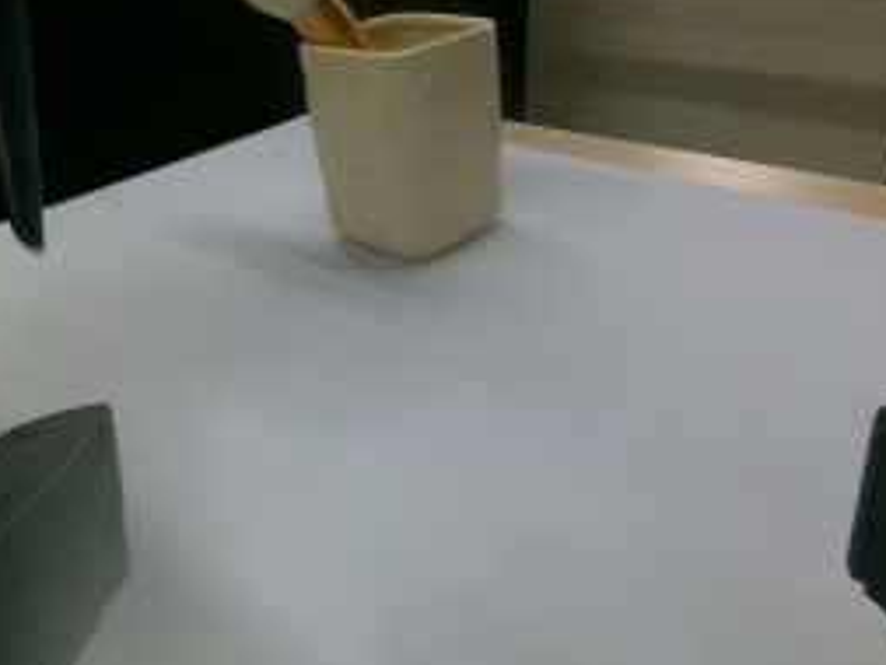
**Would someone who claims the makeup brush at (309, 8) lies left of the image centre be mistaken?
A. no
B. yes**
A

**If this photo were rotated 90 degrees clockwise, would the makeup brush at (309, 8) end up nearer the top or bottom?
A. bottom
B. top**
B

